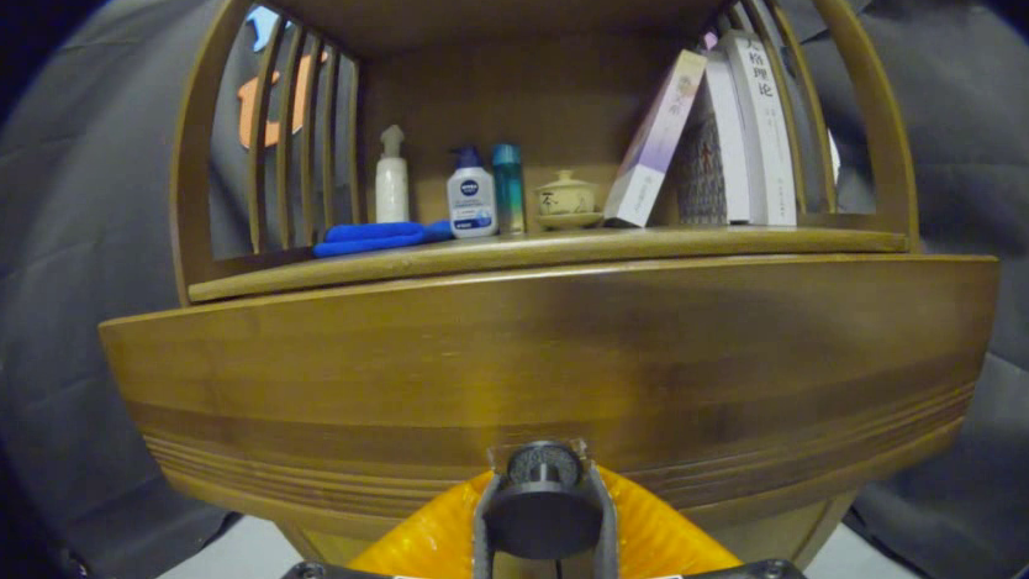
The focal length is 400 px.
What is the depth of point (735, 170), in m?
0.336
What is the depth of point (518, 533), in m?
0.098
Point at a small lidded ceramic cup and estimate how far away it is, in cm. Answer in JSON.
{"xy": [566, 198], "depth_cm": 42.9}
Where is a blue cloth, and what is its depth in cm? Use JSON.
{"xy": [373, 236], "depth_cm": 37.2}
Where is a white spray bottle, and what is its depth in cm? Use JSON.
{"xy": [390, 178], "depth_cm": 45.0}
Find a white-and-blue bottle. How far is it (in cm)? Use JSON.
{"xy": [470, 195], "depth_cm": 46.0}
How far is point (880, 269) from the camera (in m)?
0.173
